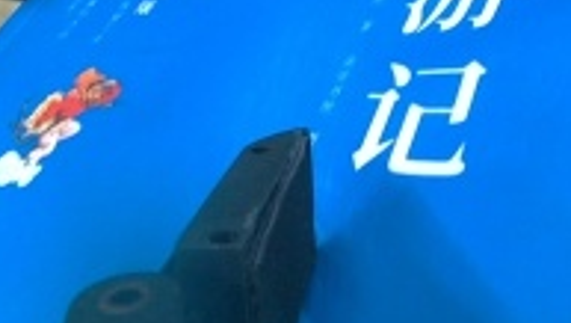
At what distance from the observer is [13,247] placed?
149mm

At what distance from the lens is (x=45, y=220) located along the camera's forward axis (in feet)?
0.50

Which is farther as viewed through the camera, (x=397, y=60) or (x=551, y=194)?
(x=397, y=60)

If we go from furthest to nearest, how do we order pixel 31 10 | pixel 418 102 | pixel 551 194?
pixel 31 10 → pixel 418 102 → pixel 551 194

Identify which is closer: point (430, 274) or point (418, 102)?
point (430, 274)

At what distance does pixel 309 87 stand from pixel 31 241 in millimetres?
67

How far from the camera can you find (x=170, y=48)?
17.3 centimetres

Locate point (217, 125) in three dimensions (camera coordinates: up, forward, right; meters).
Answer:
(0.008, 0.141, -0.014)

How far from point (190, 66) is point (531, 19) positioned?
0.09 metres

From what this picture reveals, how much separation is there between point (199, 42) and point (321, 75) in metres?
0.04

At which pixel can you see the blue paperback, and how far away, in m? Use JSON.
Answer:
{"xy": [273, 57], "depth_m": 0.151}

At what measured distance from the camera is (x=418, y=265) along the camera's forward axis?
0.09 meters

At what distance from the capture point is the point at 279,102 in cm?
13.6

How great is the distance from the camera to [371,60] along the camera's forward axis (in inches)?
5.16

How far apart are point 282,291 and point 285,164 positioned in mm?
17

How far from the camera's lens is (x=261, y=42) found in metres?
0.16

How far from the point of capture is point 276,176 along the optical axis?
8.6 cm

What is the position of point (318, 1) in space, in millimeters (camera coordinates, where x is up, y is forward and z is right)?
(40, 161, 9)
